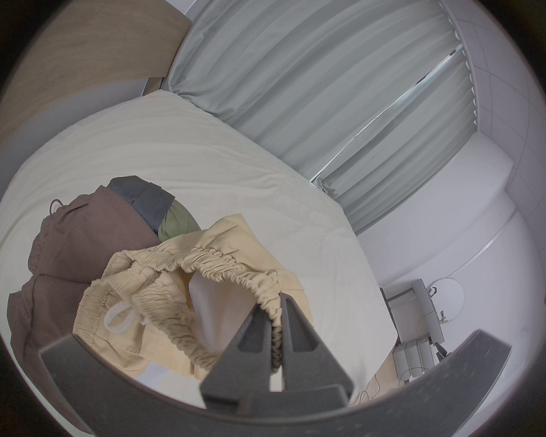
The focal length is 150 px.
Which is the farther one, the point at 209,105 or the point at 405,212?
the point at 405,212

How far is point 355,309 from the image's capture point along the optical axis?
562 millimetres

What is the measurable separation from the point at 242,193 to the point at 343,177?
3.952 feet

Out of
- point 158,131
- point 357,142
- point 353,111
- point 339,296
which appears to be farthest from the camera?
point 357,142

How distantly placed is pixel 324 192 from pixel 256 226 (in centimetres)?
121.9

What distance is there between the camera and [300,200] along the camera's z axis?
0.89 m

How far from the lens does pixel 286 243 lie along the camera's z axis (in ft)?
1.73

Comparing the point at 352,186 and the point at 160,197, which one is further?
the point at 352,186

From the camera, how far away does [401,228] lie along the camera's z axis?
5.411 ft

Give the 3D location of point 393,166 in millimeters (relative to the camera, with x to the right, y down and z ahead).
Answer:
(1316, -571, 1282)

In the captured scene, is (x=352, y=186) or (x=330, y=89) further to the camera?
(x=352, y=186)

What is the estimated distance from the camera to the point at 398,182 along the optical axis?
1423 mm

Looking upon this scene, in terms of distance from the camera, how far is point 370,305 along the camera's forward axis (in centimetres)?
67.8

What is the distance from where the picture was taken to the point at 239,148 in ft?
2.54

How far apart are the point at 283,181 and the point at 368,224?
178.5 cm

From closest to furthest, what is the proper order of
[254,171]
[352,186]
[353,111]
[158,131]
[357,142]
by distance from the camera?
[158,131] < [254,171] < [353,111] < [357,142] < [352,186]

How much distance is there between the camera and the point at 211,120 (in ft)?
2.55

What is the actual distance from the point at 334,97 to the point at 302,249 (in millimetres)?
1070

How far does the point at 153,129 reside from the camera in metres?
0.40

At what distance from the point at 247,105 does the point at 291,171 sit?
1.977ft

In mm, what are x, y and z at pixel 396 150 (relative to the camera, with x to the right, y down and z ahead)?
(1229, -679, 1116)

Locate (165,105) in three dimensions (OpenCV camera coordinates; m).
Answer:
(-0.552, -0.584, 0.533)

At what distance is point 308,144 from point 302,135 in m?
0.10
